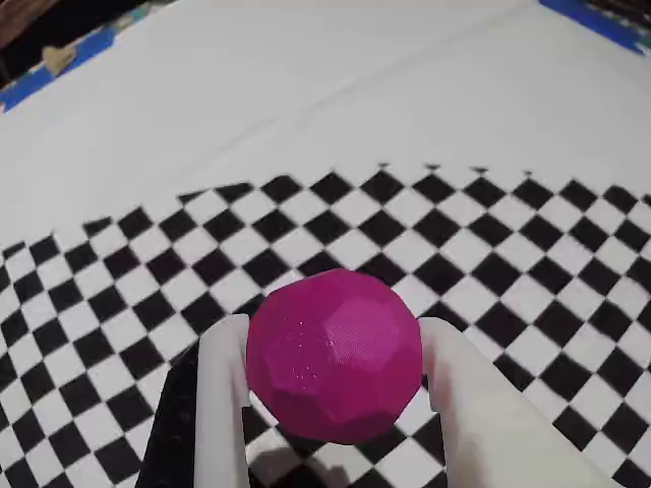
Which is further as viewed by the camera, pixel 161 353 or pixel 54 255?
pixel 54 255

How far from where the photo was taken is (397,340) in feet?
0.339

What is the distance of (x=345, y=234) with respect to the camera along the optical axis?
289mm

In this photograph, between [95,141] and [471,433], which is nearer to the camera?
[471,433]

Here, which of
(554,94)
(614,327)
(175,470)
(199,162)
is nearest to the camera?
(175,470)

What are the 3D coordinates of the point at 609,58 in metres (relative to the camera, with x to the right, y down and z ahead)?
(0.202, -0.150, 0.398)

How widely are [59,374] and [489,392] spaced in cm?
23.2

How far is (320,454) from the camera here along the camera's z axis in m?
0.215

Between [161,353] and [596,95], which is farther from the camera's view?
[596,95]

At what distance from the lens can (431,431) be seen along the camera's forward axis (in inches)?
8.66

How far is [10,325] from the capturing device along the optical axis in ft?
0.815

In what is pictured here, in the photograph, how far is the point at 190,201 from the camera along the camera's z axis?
310mm

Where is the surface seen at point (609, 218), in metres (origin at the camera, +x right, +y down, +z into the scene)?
(0.138, -0.013, 0.290)

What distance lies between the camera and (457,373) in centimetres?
9.4

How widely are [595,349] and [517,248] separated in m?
0.069

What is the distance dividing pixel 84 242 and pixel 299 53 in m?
0.216

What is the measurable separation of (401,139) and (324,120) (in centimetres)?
5.2

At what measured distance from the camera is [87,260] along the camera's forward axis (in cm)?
28.2

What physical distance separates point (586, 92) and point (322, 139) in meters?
0.195

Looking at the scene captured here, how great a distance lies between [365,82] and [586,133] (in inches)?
6.10

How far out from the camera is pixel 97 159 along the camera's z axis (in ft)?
1.106

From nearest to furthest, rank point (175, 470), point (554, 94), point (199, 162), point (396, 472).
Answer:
point (175, 470)
point (396, 472)
point (199, 162)
point (554, 94)

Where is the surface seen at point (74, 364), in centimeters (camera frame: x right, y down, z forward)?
(-14.6, 6.3, 23.8)
